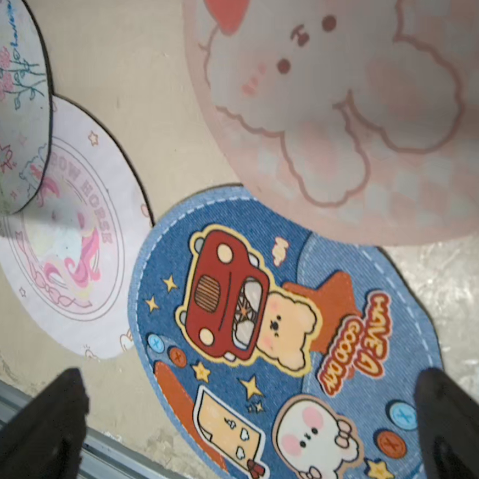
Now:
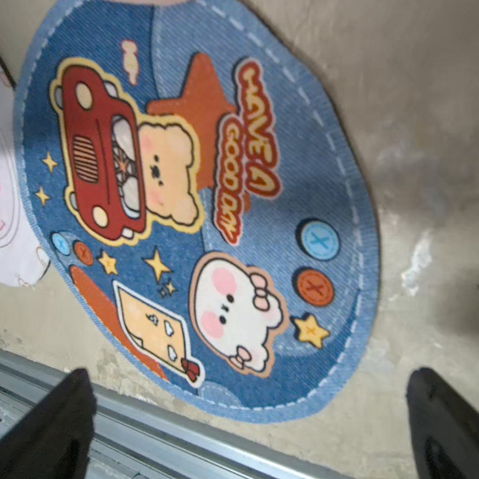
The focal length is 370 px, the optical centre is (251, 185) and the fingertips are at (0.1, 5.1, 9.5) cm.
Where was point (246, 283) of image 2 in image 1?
[333, 425]
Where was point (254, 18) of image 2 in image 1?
[393, 271]
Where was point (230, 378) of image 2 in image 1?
out of view
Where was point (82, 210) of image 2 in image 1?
[189, 326]
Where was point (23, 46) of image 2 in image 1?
[174, 198]
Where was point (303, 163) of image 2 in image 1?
[405, 365]
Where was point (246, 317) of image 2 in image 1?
[325, 447]
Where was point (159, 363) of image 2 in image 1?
[222, 457]
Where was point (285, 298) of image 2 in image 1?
[364, 444]
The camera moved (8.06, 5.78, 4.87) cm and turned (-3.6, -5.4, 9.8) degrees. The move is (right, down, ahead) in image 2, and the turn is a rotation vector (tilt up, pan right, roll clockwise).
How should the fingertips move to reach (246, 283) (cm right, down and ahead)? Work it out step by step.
Same point in image 1: (333, 425)
Lens distortion: small
Corrected for the turn = (333, 425) rotated by (3.6, 5.4, -9.8) degrees = (404, 380)
Parallax in x = 404 - 246 = 158 px
Pixels from centre = 404 - 251 = 153 px
Depth = (focal length · move right - pixels from centre · move ahead) / parallax = (370 · 8.06 - 153 · 4.87) / 158 = (2982.2 - 745.11) / 158 = 2237.09 / 158 = 14.2 cm
Right of the camera ≈ -0.2 cm
Down from the camera ≈ 3.5 cm
Offset = (right, down, depth) - fingertips = (-0.2, 3.5, 14.2) - (0.1, 5.1, 9.5) = (-0.3, -1.6, 4.7) cm
Would closing now pinch that exact spot? no
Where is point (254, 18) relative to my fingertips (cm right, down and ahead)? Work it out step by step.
Same point in image 1: (393, 271)
Lens distortion: small, but non-square pixels can throw off triangulation
Depth ≈ 10.7 cm
Right of the camera ≈ 0.1 cm
Down from the camera ≈ -4.5 cm
Offset = (right, down, depth) - fingertips = (0.1, -4.5, 10.7) - (0.1, 5.1, 9.5) = (0.0, -9.6, 1.2) cm
Would closing now pinch that exact spot? no
